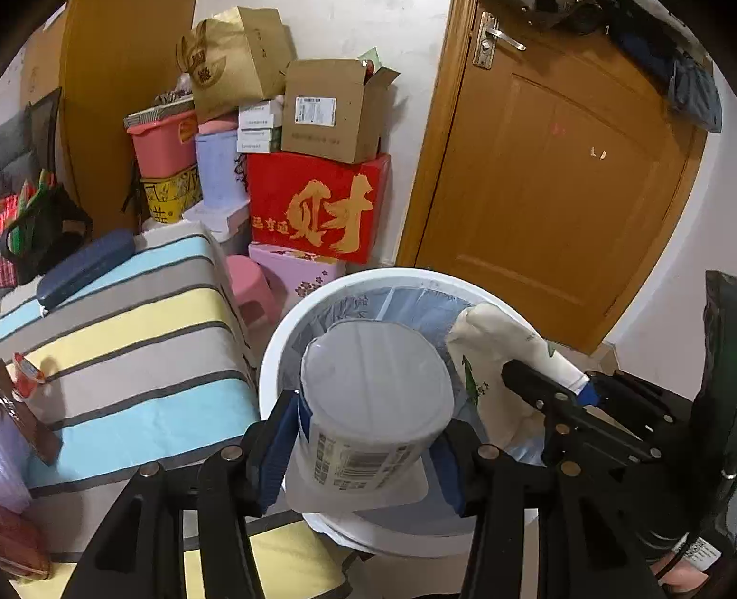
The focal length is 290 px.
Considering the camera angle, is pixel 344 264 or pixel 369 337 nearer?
pixel 369 337

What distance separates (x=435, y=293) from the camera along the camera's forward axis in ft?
0.906

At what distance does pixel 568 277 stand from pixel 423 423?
979 mm

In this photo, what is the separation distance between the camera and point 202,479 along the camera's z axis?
57mm

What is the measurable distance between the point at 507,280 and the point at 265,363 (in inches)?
34.82

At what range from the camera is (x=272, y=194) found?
0.769 metres

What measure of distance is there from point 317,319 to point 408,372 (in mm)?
158

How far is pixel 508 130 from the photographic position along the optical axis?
23.80 inches

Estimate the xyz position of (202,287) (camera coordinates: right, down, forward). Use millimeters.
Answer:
(-146, -13, 229)

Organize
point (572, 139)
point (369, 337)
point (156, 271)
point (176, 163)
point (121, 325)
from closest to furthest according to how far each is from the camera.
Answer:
point (369, 337) < point (121, 325) < point (156, 271) < point (572, 139) < point (176, 163)

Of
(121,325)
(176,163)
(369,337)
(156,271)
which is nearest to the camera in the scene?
(369,337)

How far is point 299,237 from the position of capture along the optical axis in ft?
2.772

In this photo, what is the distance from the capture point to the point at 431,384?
8.3 cm

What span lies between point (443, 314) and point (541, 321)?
86.1cm

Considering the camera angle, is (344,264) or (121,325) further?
(344,264)

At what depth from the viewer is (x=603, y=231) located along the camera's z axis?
0.662 m

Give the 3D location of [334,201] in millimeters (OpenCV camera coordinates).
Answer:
(-90, -263, 746)

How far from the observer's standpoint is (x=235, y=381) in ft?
0.564

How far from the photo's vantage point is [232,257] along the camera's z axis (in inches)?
31.32

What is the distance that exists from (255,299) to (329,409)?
0.746 m

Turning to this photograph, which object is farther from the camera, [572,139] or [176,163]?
[176,163]

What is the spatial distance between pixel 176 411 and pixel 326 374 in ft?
0.441

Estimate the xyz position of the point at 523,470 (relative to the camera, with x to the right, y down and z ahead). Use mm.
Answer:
(46, 49, 66)
